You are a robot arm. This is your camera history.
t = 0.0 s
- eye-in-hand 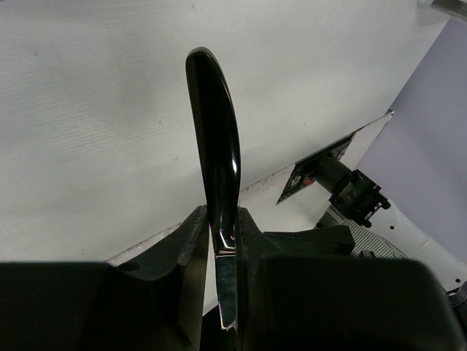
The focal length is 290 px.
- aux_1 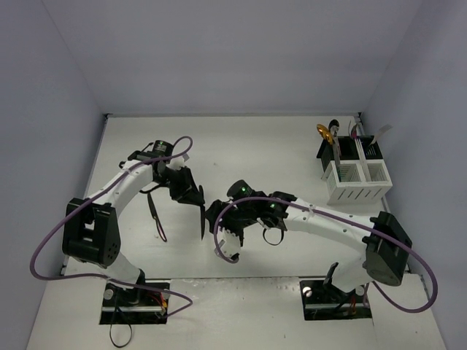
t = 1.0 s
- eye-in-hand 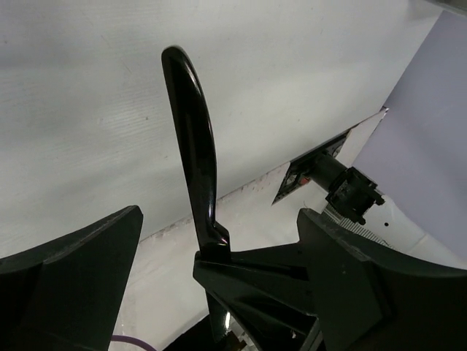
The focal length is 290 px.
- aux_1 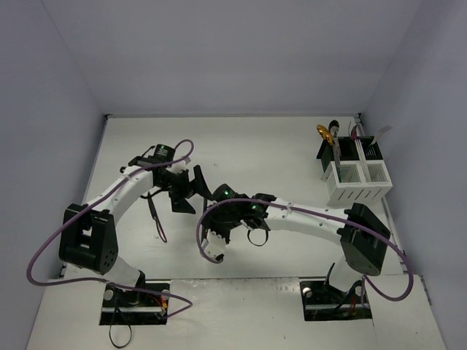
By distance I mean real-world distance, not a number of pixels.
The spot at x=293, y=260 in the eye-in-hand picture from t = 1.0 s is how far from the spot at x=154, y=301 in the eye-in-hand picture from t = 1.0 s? My estimate is 39.3 centimetres.
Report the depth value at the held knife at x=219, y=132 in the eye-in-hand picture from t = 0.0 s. It's roughly 11.3 centimetres from the lens.
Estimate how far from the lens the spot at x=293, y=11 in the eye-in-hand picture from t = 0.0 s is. I'd say 25.2 centimetres.
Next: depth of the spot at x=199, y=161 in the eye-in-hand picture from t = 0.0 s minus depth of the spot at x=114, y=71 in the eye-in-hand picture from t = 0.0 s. Roughly 13.0 centimetres farther from the camera.
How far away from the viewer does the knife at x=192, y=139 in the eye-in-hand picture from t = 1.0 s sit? Around 11.1 centimetres.
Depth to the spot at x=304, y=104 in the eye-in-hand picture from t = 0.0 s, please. Estimated at 38.5 centimetres.
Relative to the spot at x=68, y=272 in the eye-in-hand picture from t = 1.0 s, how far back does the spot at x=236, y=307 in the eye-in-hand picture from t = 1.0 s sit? Around 10.4 centimetres, I think.
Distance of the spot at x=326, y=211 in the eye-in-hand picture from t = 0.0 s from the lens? Approximately 103.7 centimetres.
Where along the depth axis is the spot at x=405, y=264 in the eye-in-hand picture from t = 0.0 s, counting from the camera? 3.4 centimetres.
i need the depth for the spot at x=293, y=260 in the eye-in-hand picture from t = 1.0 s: That's 18.6 centimetres.
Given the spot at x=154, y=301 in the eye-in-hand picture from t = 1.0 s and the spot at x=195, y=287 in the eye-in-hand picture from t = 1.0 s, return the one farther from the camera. The spot at x=195, y=287 in the eye-in-hand picture from t = 1.0 s is further away.
